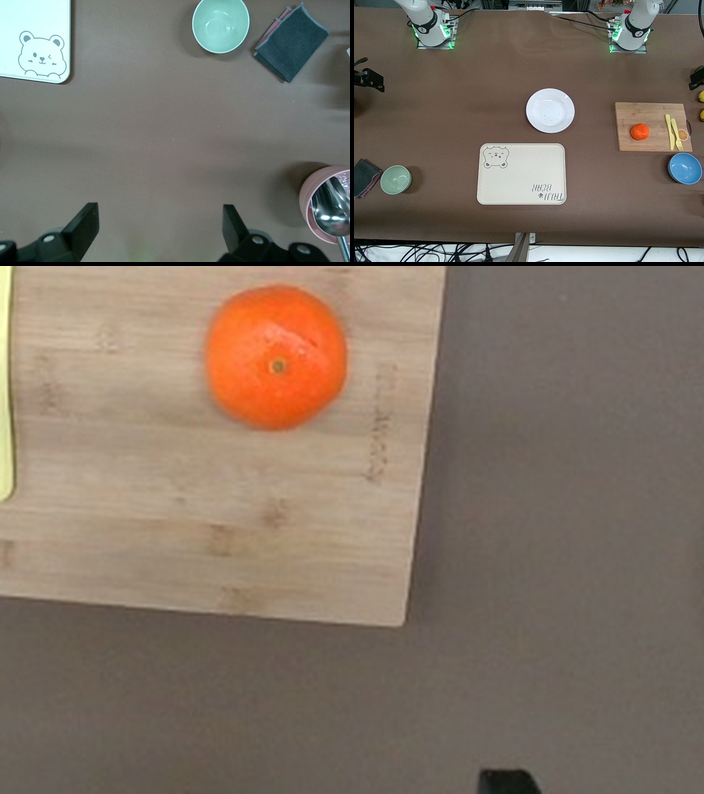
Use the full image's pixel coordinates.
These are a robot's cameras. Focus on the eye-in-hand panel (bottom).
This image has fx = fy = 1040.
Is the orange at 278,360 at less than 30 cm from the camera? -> No.
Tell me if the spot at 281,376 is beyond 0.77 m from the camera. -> No.
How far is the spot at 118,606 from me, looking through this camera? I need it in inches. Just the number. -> 24.0
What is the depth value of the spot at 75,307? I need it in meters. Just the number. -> 0.543
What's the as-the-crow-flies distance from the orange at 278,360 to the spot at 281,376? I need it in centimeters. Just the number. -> 0.8
